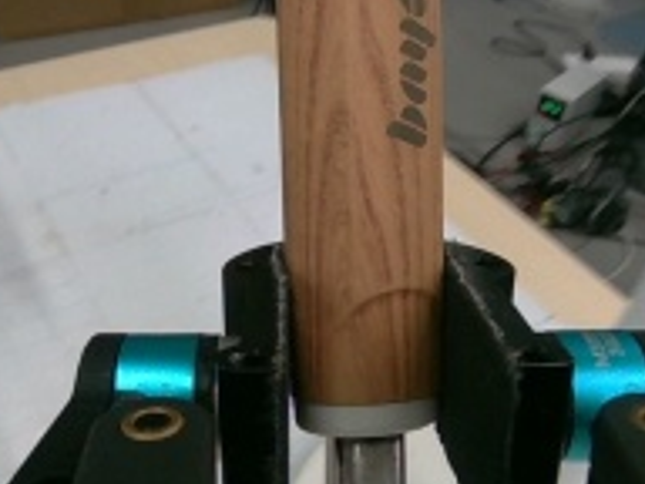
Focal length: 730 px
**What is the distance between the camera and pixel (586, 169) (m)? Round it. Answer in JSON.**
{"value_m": 1.8}

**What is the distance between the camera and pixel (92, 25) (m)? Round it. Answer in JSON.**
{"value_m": 2.1}

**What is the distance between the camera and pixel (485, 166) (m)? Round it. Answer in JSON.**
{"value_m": 1.8}

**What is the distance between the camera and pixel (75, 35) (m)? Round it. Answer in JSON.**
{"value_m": 2.0}

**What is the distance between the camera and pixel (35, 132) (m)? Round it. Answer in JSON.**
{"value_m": 0.6}

